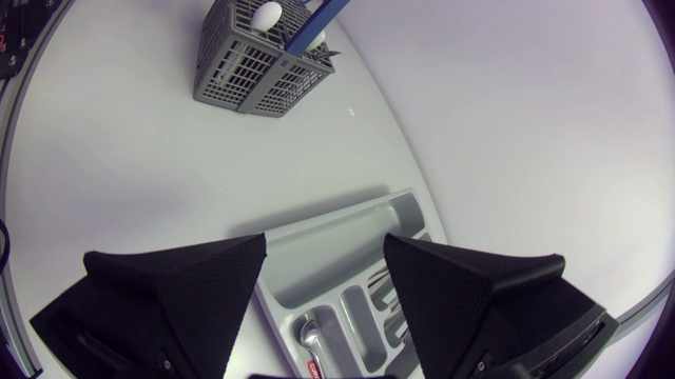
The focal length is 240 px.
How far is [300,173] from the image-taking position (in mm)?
344

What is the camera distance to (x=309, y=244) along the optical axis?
29.9 cm

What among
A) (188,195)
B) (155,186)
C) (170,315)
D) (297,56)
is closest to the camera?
(170,315)

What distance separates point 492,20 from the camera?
48.3 centimetres

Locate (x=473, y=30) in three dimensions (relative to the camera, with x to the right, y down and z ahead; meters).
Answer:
(0.446, -0.455, 0.533)

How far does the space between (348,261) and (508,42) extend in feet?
2.404

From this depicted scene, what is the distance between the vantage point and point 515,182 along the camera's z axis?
52.3 centimetres

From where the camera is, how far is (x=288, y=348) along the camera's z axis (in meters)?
0.184

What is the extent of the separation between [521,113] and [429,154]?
12.67 inches

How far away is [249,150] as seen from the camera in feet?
0.971

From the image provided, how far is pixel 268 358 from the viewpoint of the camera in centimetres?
19.3

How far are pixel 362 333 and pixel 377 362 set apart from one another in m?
0.049

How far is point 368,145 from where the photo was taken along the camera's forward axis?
1.733ft

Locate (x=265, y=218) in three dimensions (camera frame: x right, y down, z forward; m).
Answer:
(-0.073, 0.048, 0.272)

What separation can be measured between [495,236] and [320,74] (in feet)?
2.140

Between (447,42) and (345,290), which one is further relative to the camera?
(447,42)

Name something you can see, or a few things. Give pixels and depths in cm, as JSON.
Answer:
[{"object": "organizer", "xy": [315, 271], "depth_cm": 28.8}, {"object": "basket", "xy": [264, 52], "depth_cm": 22.0}]

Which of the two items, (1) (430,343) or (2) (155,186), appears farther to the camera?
(2) (155,186)
